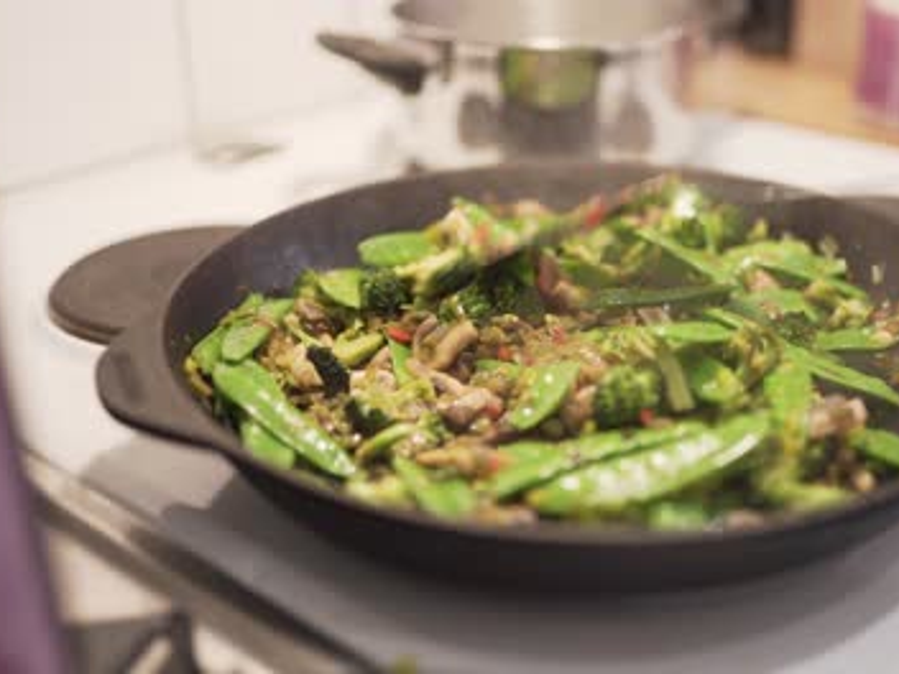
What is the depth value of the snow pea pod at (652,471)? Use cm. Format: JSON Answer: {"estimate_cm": 58.1}
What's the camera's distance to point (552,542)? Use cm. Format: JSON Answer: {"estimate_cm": 53.0}
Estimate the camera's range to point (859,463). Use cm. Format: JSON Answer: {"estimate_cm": 60.6}
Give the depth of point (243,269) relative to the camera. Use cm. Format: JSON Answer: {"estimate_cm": 70.9}
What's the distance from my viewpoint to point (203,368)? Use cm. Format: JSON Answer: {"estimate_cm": 65.1}
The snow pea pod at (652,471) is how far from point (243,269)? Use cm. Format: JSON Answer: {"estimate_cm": 21.6}
